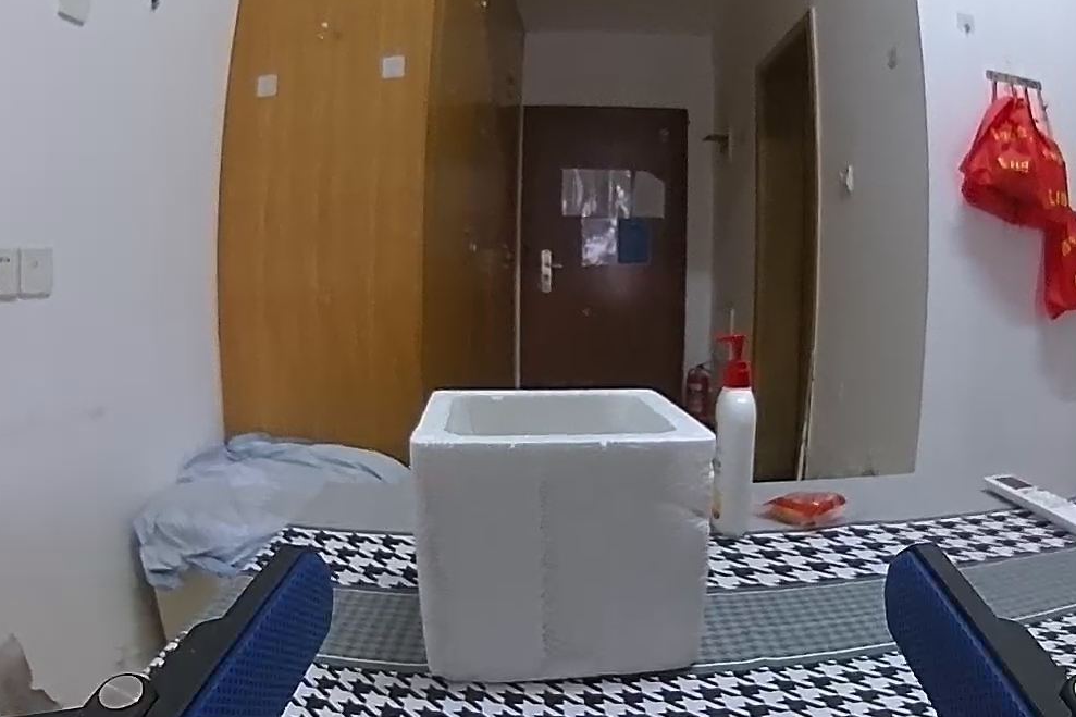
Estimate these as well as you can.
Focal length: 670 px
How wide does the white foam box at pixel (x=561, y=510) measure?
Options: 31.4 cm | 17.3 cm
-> 17.3 cm
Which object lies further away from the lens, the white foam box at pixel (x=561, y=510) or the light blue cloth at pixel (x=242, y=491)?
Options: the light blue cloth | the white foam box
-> the light blue cloth
